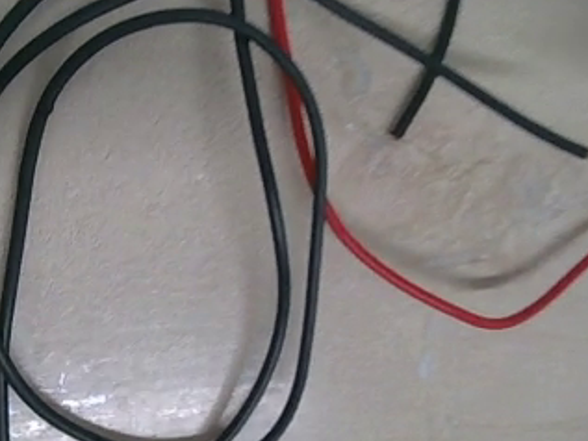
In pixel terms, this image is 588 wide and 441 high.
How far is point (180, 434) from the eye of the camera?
18.4 cm

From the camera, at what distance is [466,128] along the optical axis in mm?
212

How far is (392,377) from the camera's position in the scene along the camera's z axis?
0.707ft

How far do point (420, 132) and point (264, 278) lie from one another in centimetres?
5.9

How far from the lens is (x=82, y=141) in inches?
6.18

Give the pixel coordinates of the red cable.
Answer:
(403, 284)

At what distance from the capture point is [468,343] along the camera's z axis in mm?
228

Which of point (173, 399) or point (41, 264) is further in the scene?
point (173, 399)

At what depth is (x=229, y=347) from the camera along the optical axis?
7.33 inches

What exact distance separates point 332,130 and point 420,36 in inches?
1.38

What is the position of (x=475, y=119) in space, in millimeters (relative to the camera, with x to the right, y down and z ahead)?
(50, -28, 213)

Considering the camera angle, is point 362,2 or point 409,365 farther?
point 409,365

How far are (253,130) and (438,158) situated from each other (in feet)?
0.198

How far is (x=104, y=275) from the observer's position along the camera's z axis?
16.5 centimetres

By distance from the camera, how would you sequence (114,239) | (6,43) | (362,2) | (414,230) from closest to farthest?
(6,43)
(114,239)
(362,2)
(414,230)

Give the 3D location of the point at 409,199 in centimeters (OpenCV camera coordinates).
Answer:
(3.1, -0.6, 20.6)

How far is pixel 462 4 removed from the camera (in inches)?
8.01

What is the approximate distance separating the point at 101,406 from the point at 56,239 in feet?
0.144
